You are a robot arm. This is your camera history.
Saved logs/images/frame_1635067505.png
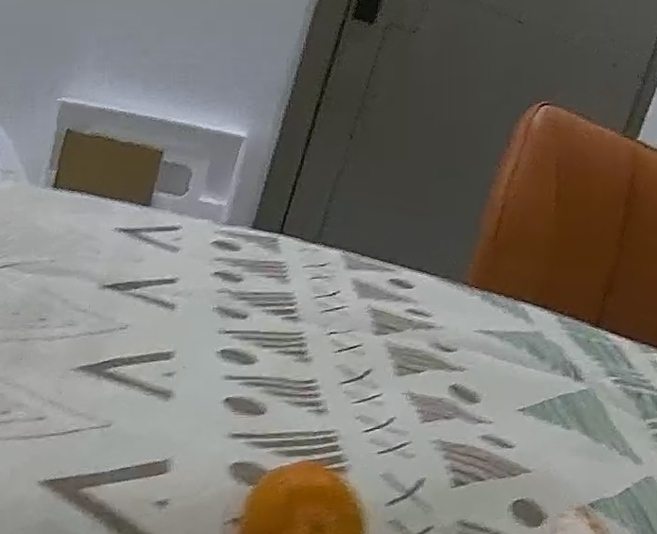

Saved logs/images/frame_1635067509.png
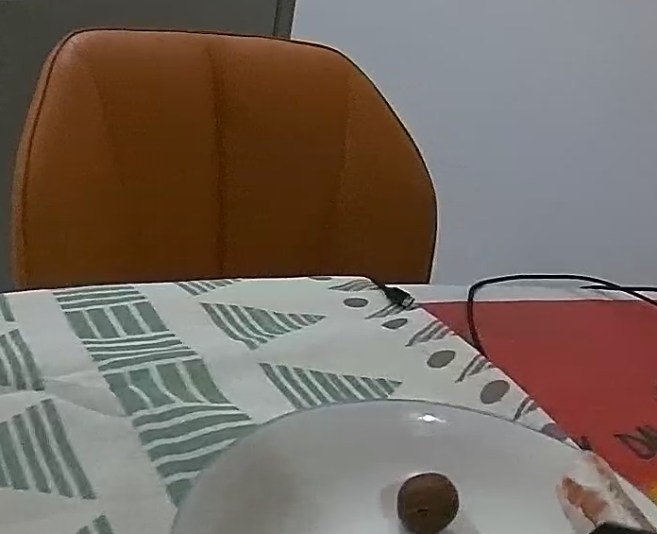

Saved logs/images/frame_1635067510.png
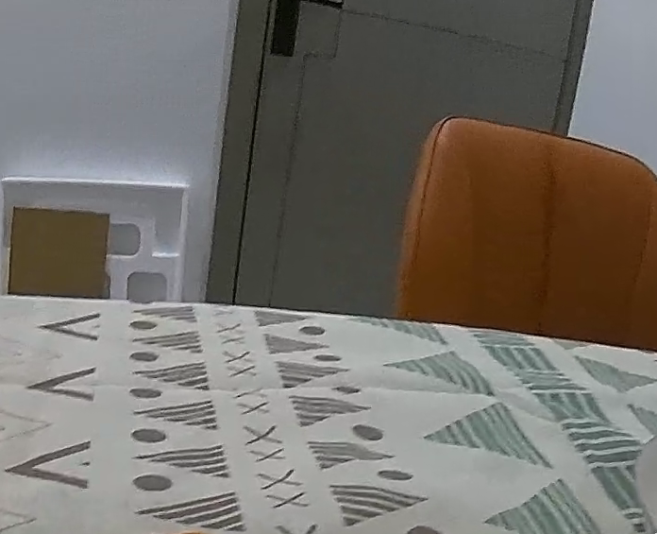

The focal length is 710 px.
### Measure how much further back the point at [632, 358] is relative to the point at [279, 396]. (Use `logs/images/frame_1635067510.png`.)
0.17 m.

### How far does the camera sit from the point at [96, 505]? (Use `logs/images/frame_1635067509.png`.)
Around 0.25 m.

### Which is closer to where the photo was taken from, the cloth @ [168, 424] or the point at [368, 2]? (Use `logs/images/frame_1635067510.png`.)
Closer: the cloth @ [168, 424]

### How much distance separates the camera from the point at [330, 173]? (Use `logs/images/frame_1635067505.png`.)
Close to 1.73 m.

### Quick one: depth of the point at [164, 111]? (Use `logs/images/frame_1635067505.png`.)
Roughly 1.63 m from the viewpoint.

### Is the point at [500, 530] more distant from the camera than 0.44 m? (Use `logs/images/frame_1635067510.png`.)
No.

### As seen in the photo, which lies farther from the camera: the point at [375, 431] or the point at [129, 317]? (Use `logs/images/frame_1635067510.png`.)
The point at [129, 317] is the more distant one.

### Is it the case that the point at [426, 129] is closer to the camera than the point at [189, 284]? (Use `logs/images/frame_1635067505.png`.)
No.

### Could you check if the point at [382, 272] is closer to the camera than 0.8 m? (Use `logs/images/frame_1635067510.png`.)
No.

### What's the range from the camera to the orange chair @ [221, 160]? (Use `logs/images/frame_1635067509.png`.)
0.75 m, roughly.

